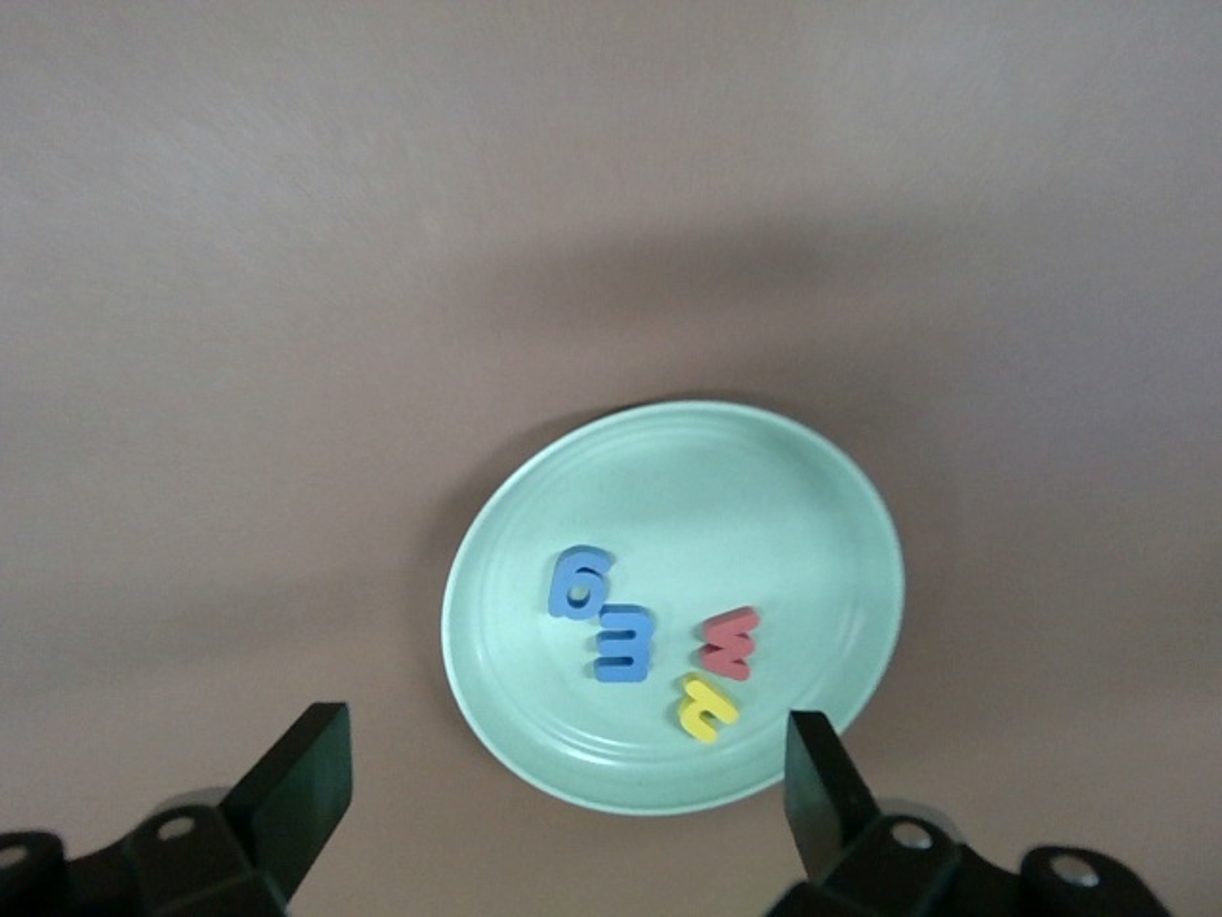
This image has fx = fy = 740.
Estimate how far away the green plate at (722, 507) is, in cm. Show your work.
Physical span ≈ 19.7 cm
Opposite edges: (489, 747), (853, 464)
Span in pixels = √((853 − 489)² + (747 − 464)²) = 461 px
Distance = focal length × physical span / span in pixels = 740 × 19.7 / 461 = 31.6 cm
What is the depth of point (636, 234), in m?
0.288
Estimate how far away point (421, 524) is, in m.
0.313
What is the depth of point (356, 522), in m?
0.309
